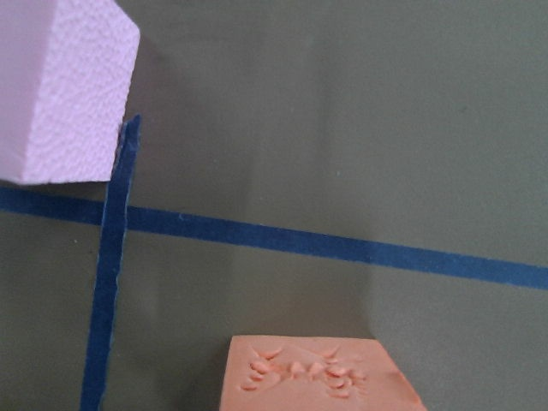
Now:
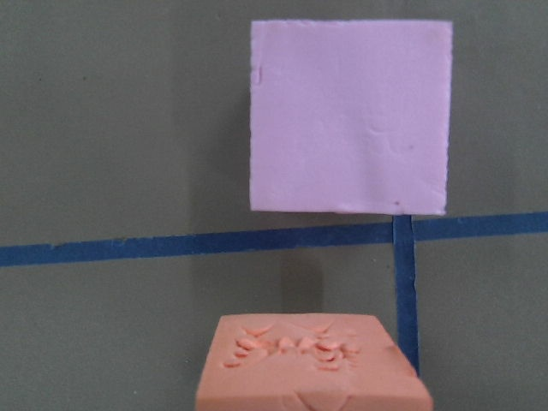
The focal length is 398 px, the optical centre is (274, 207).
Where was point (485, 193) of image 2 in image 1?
[213, 192]
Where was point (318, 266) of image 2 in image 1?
[8, 234]
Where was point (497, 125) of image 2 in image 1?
[239, 119]
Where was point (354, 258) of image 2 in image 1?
[53, 234]
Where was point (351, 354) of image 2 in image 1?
moved
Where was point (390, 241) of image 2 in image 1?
[97, 223]
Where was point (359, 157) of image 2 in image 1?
out of view
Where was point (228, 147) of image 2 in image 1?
out of view
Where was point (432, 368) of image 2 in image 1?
[120, 376]
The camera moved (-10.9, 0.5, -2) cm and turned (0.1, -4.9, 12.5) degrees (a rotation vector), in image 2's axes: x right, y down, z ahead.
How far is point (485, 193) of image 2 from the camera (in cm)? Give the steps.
Same point in image 1: (213, 192)
Lens distortion: small
With the camera's turn undone = (213, 192) rotated by (-0.1, 4.9, -12.5) degrees = (246, 203)
Shift in x = 246 − 485 = -239 px
Pixels from centre = 246 − 274 = -28 px
Depth = (focal length × move right − pixels from centre × move ahead) / shift = (398 × (-10.9) − (-28) × (-2)) / (-239) = (-4338.2 − 56) / (-239) = -4394.2 / (-239) = 18.4 cm
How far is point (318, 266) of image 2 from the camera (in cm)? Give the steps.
Same point in image 1: (8, 234)
Lens distortion: small
With the camera's turn undone = (8, 234) rotated by (-0.1, 4.9, -12.5) degrees = (66, 284)
Shift in x = 66 − 318 = -252 px
Pixels from centre = 66 − 274 = -208 px
Depth = (focal length × move right − pixels from centre × move ahead) / shift = (398 × (-10.9) − (-208) × (-2)) / (-252) = (-4338.2 − 416) / (-252) = -4754.2 / (-252) = 18.9 cm
